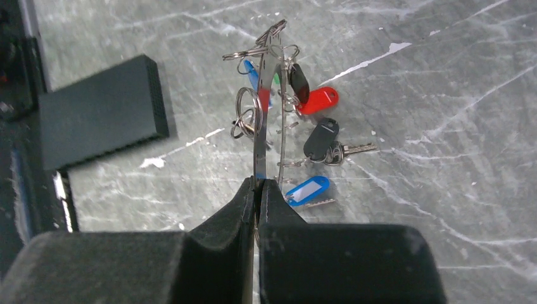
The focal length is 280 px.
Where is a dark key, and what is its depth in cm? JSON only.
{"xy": [321, 139], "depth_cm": 27.3}
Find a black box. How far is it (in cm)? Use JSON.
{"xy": [103, 114], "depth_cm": 32.2}
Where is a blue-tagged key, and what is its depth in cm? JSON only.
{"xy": [306, 191], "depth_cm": 26.4}
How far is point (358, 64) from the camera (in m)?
0.286
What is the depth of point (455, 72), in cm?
26.3
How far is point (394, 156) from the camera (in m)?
0.265
